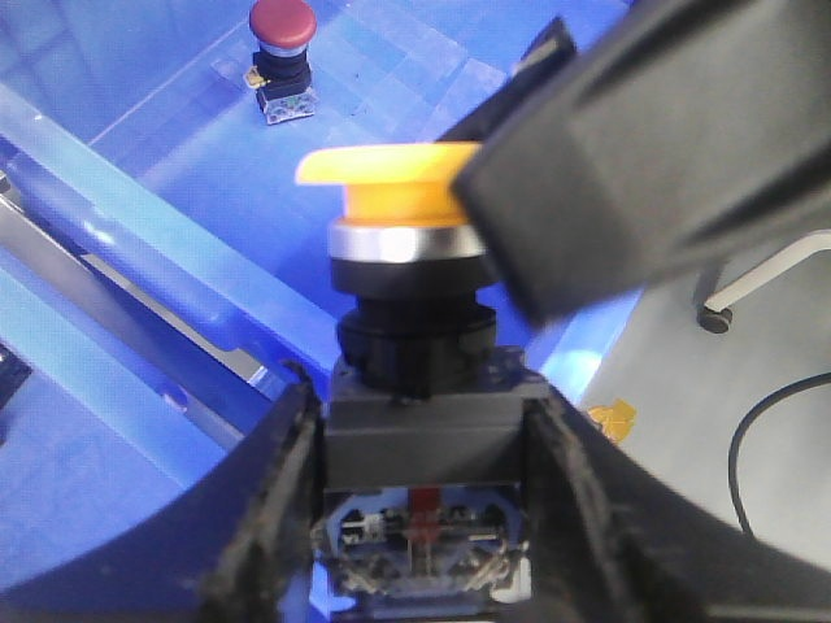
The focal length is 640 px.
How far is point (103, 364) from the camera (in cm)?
21.5
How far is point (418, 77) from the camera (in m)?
0.463
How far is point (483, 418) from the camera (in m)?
0.107
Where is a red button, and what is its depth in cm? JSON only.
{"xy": [283, 25], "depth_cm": 38.6}
